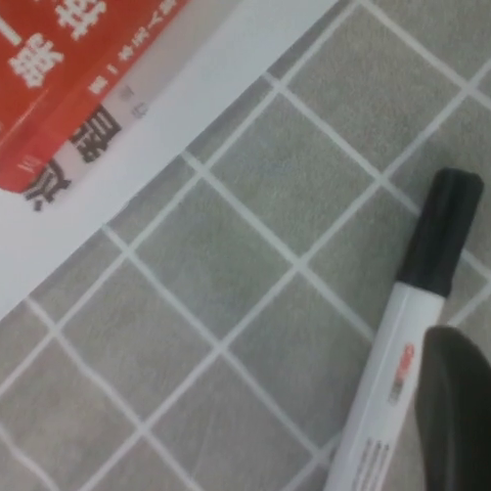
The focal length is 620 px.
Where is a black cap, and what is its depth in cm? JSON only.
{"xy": [439, 237], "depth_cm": 18.7}
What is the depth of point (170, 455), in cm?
21.4
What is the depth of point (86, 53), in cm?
21.4
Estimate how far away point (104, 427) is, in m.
0.219
